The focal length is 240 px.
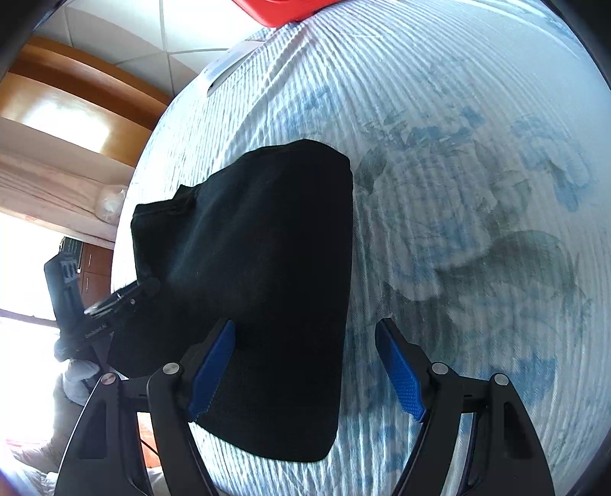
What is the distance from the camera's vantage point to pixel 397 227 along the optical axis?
143mm

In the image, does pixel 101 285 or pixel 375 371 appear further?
pixel 101 285

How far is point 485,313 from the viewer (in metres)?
0.104

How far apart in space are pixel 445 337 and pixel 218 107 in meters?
0.418

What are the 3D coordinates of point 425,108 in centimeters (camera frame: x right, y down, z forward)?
(9.8, -11.9, 14.0)

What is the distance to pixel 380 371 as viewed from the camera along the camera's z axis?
13.2 cm

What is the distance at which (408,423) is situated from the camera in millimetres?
111

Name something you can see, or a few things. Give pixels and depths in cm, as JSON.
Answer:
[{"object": "sheet", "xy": [477, 190], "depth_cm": 11.6}]

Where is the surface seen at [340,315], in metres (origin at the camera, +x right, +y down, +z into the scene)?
(0.021, 0.032, 0.128)

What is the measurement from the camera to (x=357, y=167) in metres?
0.166

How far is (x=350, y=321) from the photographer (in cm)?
15.1

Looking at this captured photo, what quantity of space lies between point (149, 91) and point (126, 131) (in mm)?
176

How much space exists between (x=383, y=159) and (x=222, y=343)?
15.9 cm

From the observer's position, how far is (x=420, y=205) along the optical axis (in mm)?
137

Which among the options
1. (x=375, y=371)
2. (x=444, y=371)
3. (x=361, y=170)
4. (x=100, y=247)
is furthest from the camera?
(x=100, y=247)

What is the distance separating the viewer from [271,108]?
0.766 ft

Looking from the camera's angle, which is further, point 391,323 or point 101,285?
point 101,285

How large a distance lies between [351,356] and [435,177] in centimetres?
13.3
